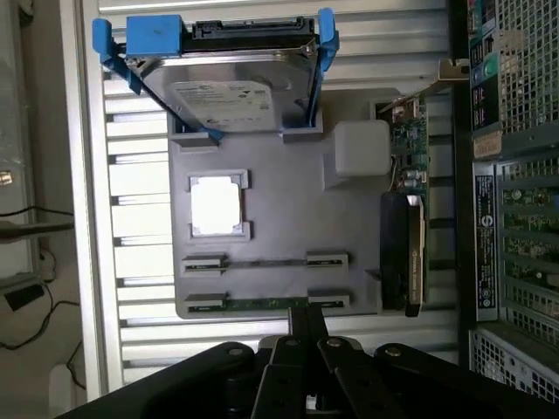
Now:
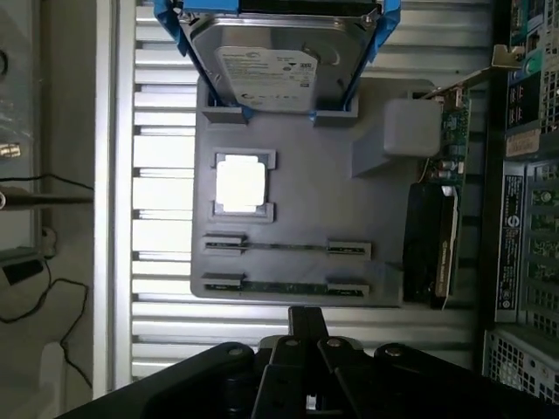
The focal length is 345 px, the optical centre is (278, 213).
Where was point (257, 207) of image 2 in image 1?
[233, 227]
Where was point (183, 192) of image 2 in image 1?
[162, 217]
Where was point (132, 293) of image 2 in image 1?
[119, 320]
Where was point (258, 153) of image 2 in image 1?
[230, 173]
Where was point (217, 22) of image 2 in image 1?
[163, 63]
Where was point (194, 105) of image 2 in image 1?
[165, 130]
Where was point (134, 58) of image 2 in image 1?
[103, 90]
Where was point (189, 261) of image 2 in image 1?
[172, 284]
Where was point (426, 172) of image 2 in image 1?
[394, 180]
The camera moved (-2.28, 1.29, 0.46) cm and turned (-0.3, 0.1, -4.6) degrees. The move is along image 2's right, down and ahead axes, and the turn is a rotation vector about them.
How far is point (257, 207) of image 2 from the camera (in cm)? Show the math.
In image 1: (233, 227)
Lens distortion: small
With the camera's turn undone = (233, 227) rotated by (0.3, -0.1, 4.6) degrees = (231, 222)
Disparity in x = 231 - 257 = -26 px
Pixels from centre = 231 - 278 = -47 px
Depth = (focal length * move right - pixels from centre * move ahead) / disparity = (345 * (-2.28) - (-47) * 0.46) / (-26) = (-786.6 - (-21.62)) / (-26) = -764.98 / (-26) = 29.4 cm
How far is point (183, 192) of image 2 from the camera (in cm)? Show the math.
In image 1: (162, 217)
Lens distortion: small
With the camera's turn undone = (162, 217) rotated by (0.3, -0.1, 4.6) degrees = (161, 206)
Disparity in x = 161 - 183 = -22 px
Pixels from centre = 161 - 278 = -117 px
Depth = (focal length * move right - pixels from centre * move ahead) / disparity = (345 * (-2.28) - (-117) * 0.46) / (-22) = (-786.6 - (-53.82)) / (-22) = -732.78 / (-22) = 33.3 cm
